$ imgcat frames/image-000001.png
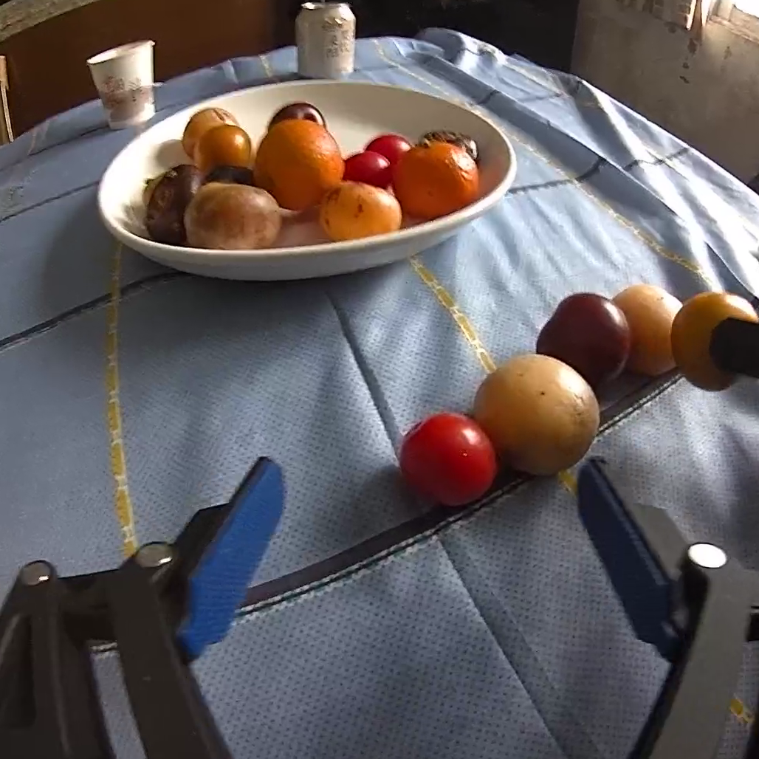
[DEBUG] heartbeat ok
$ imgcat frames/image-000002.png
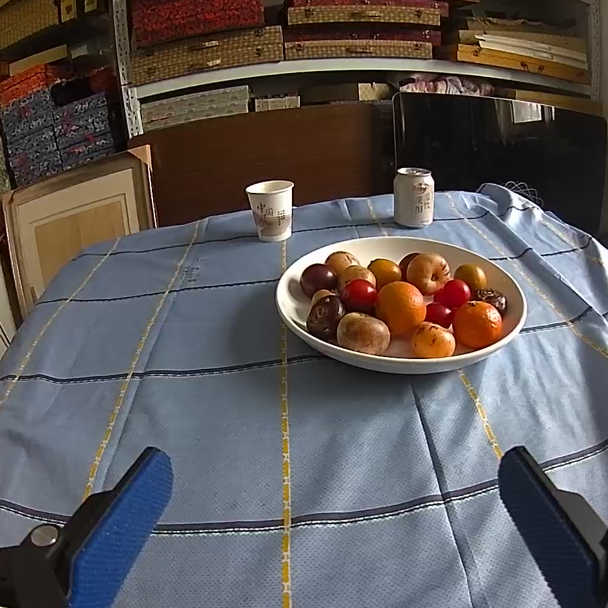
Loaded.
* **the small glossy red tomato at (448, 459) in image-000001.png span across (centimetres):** 2.9
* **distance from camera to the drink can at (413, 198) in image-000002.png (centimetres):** 59.8
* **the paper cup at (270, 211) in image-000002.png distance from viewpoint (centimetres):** 57.6
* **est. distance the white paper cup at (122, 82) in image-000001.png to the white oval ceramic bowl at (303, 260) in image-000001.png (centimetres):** 37.0
